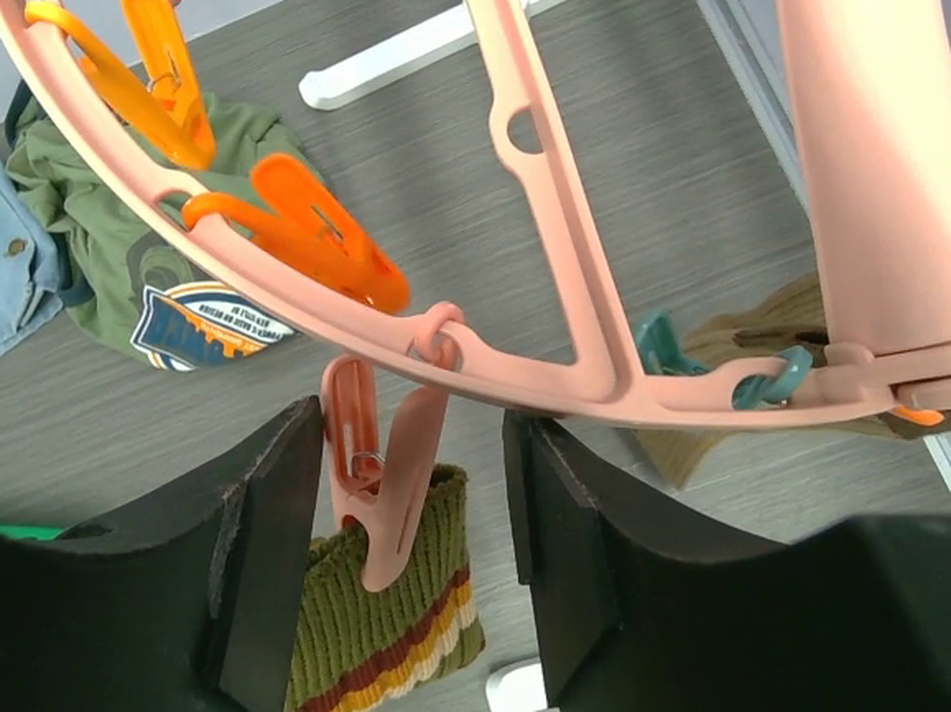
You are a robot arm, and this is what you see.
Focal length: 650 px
Question: Lateral shift needed to align the end effector with the pink clip located at (384, 492)? (in m) Tell me briefly.
Answer: Probably 0.007 m left.

